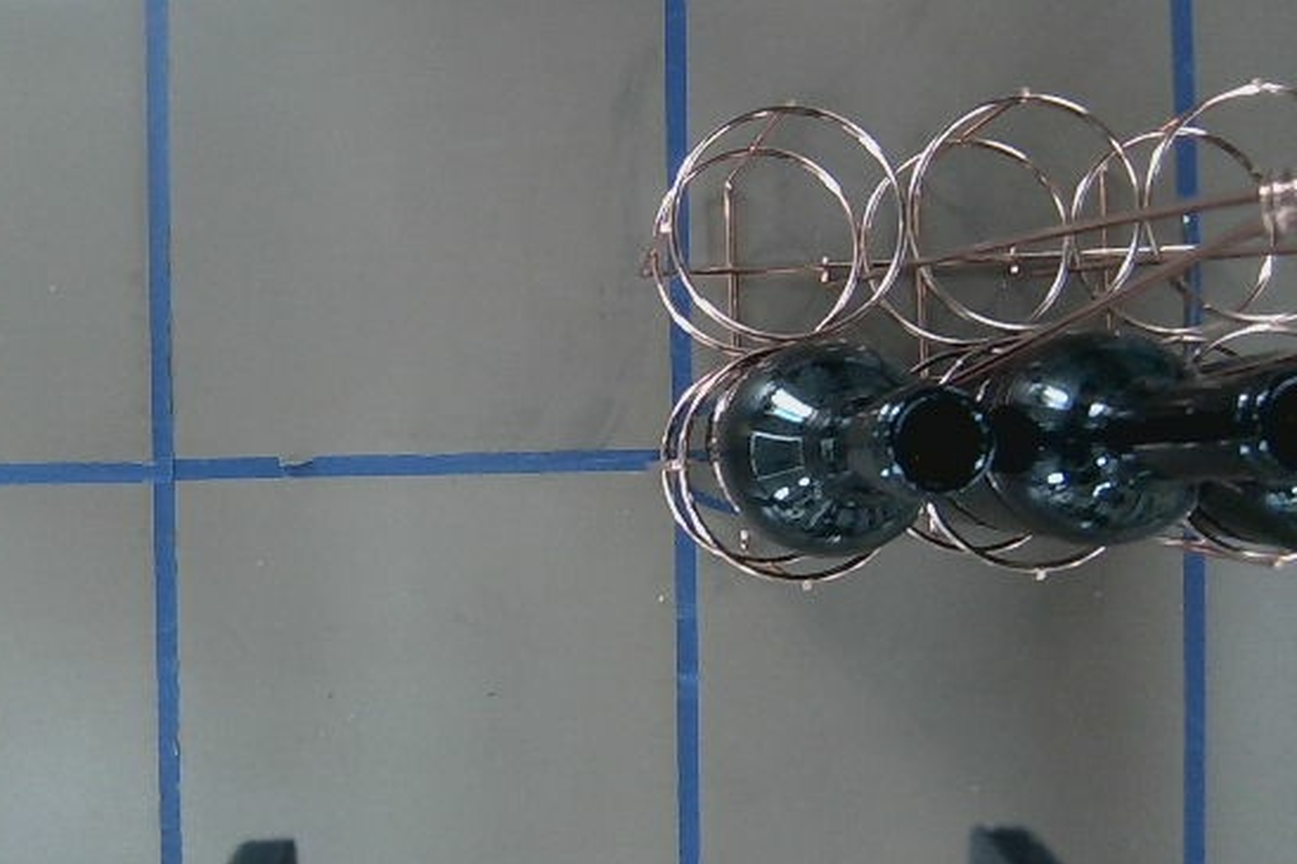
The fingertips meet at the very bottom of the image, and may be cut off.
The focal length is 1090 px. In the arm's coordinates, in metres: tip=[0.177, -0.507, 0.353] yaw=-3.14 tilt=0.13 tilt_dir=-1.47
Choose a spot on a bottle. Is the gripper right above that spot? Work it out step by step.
Bottle: at (836, 446)
Spot straight below the gripper: (585, 607)
Gap right in the picture ≈ 0.069 m
Gap up in the picture ≈ 0.065 m
Picture right, in the arm's axes = (cos(yaw), sin(yaw)) = (cos(-3.14), sin(-3.14)) = (-1.000, -0.002)
Picture up, in the arm's axes = (-sin(yaw), cos(yaw)) = (0.002, -1.000)
Move = gap right · picture right + gap up · picture up = 0.069 · (-1.000, -0.002) + 0.065 · (0.002, -1.000) = (-0.069, -0.065) m
Target = tip + move = (0.177, -0.507) + (-0.069, -0.065) = (0.108, -0.572) m
Distance to move = √((-0.069)² + (-0.065)²) = 0.095 m
Lined up (within 0.02 m)? 0.095 ≥ 0.02, so no
